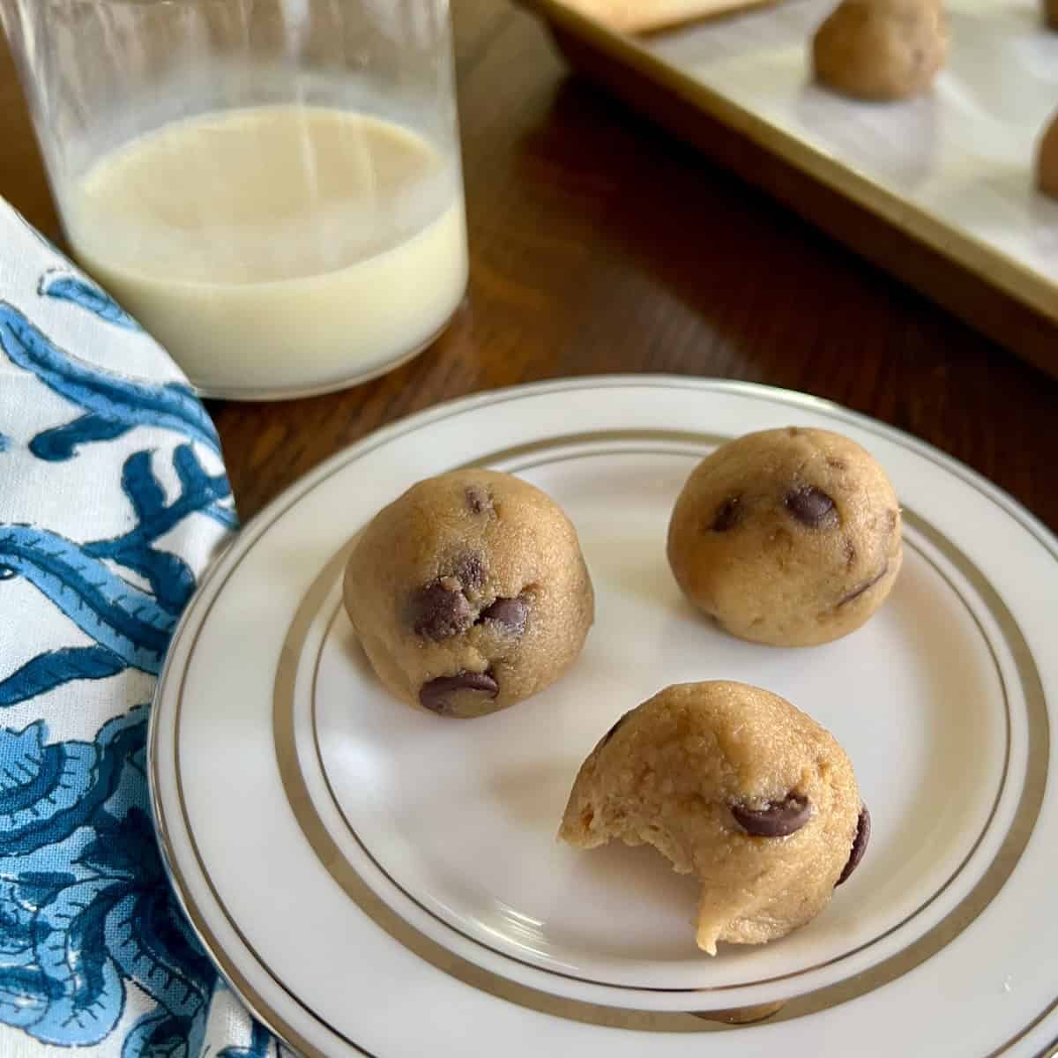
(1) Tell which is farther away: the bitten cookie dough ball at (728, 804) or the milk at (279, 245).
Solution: Looks like the milk.
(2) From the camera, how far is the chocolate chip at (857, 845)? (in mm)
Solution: Looks like 251 mm.
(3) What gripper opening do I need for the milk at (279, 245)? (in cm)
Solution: Somewhere near 7.5 cm.
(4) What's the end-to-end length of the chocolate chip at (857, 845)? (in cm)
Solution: It's 1.2 cm long.
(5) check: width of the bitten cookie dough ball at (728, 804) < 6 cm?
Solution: yes
